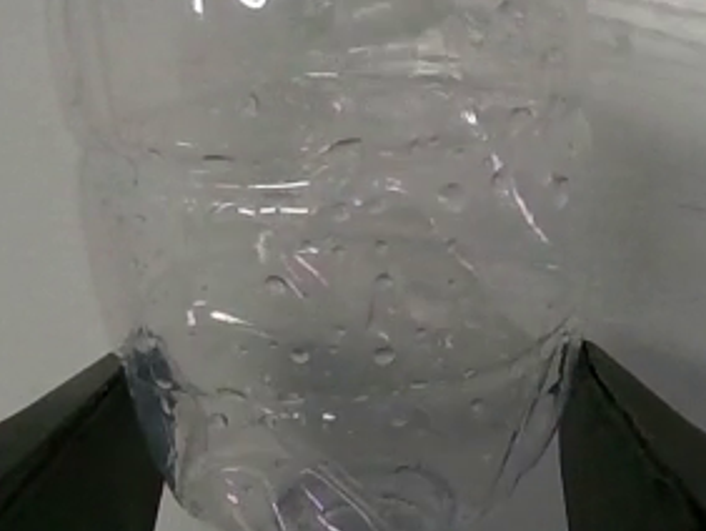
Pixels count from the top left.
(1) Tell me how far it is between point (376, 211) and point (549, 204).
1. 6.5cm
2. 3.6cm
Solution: 2.
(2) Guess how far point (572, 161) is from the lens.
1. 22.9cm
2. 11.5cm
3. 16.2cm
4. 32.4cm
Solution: 3.
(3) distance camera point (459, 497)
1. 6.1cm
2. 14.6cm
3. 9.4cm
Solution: 2.
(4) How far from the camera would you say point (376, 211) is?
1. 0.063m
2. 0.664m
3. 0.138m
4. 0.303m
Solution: 3.
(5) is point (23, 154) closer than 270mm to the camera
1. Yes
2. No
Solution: 1.
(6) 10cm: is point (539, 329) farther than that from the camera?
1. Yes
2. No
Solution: 1.
